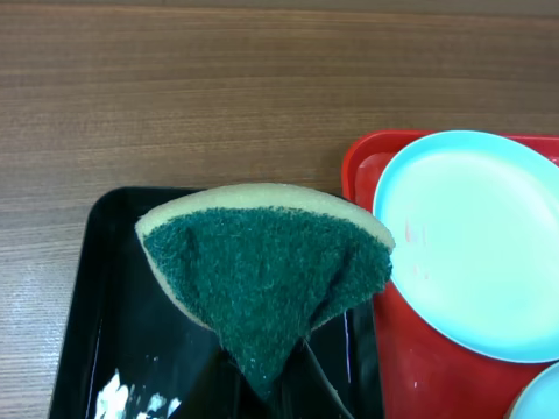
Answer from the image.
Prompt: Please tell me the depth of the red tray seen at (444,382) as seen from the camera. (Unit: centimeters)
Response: about 25.9 centimeters

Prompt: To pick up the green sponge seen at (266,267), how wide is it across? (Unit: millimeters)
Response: about 38 millimeters

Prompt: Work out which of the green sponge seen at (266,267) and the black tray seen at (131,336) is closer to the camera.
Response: the green sponge

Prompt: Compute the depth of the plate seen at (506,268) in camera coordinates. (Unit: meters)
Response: about 0.293 meters

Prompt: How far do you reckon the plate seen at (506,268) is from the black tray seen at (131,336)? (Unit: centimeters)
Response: about 28.5 centimeters

